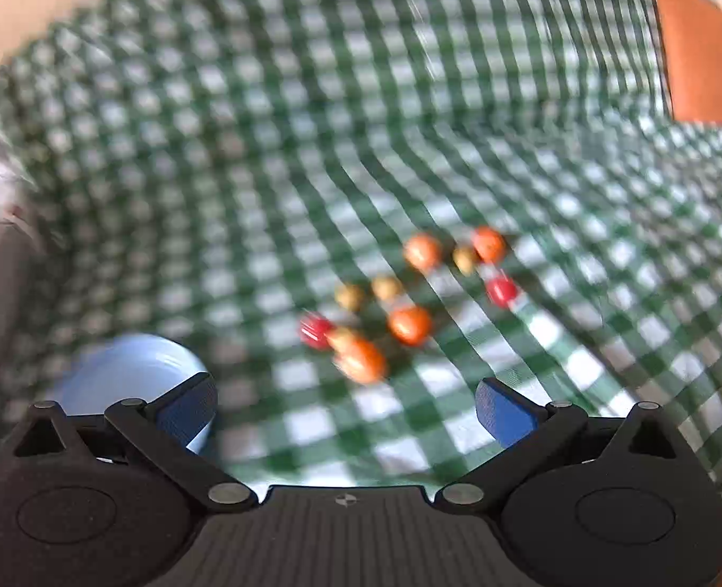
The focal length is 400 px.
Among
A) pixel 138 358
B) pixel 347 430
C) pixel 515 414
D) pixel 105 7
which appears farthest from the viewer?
pixel 105 7

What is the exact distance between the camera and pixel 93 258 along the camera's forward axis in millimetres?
554

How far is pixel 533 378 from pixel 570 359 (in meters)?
0.041

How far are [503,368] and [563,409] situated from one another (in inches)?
10.93

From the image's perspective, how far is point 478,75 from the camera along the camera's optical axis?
0.612 meters

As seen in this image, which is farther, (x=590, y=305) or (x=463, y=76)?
(x=463, y=76)

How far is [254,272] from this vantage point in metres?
0.488

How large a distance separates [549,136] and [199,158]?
26.09 inches

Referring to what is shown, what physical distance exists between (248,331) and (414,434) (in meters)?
0.214

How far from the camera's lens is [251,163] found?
2.048ft

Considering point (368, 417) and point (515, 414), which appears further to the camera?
point (368, 417)

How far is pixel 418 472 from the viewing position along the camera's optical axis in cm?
28.5

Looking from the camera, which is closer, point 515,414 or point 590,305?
point 515,414

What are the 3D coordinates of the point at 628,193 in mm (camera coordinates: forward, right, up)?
(539, 449, 163)

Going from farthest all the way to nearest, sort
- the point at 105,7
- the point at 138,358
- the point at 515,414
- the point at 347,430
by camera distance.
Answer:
1. the point at 105,7
2. the point at 138,358
3. the point at 347,430
4. the point at 515,414

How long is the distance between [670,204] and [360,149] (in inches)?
21.61

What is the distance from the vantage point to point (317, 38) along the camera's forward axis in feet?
1.792

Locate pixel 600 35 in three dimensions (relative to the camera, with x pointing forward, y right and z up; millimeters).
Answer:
(605, 523, 548)

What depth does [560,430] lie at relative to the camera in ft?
0.254

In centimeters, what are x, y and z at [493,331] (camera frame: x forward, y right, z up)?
(38.4, 13.4, -3.8)

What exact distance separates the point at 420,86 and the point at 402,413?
1.765 ft

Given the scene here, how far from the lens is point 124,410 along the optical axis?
82 mm

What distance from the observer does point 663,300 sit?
1.204ft
